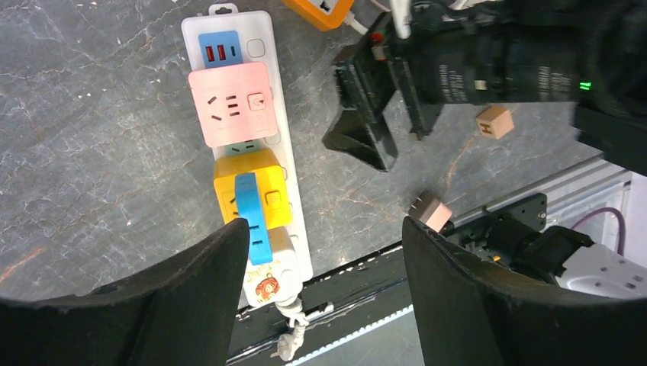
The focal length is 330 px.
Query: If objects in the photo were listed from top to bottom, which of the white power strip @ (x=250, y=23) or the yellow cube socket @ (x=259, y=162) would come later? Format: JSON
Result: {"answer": "the yellow cube socket"}
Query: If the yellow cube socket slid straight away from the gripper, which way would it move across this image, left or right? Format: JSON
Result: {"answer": "left"}
